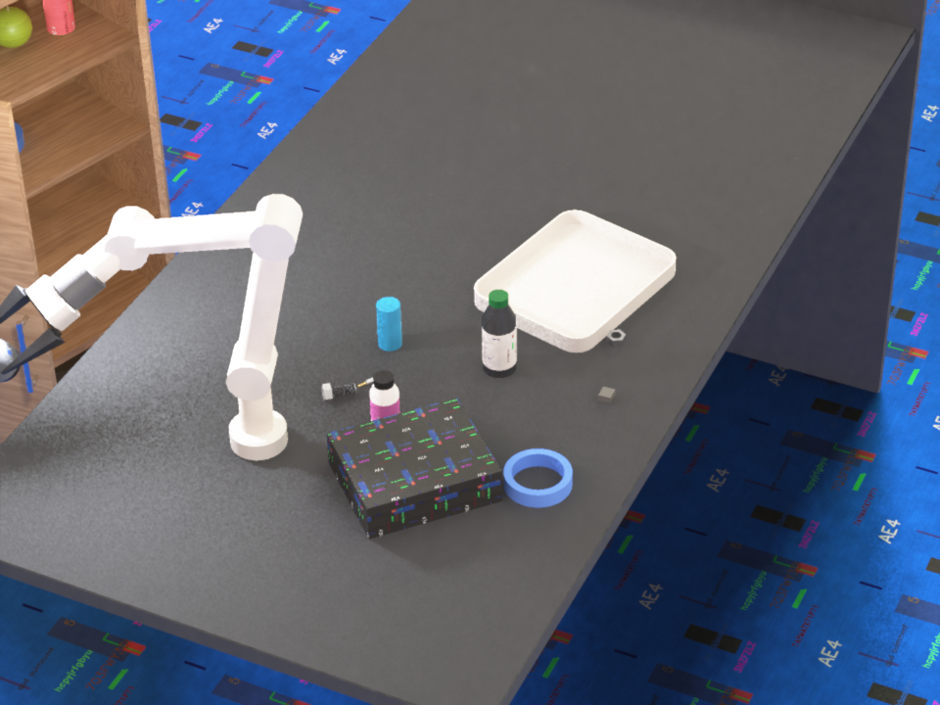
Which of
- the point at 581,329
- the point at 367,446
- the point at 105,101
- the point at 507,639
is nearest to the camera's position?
the point at 507,639

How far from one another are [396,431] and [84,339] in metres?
1.454

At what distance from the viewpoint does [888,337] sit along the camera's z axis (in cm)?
509.3

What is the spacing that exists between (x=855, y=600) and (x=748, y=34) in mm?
1061

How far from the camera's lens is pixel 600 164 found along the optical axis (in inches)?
161.32

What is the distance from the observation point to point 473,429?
3.493 metres

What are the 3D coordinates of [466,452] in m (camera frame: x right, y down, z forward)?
(-0.005, 0.143, 3.454)

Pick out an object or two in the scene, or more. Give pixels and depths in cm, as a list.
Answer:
- tray (578, 279): 385.0 cm
- box (414, 467): 343.2 cm

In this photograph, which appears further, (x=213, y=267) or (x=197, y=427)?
(x=213, y=267)

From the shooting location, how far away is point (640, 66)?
4.327 meters

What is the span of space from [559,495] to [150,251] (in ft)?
2.222

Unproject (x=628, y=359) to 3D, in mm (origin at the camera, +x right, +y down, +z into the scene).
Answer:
(241, 11, 3700)

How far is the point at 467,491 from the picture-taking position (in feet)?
11.231

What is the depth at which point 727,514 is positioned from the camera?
15.380ft

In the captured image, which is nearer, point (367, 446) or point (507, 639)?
point (507, 639)

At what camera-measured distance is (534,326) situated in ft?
12.258

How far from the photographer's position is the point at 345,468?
3436 millimetres

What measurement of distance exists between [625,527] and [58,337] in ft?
4.979
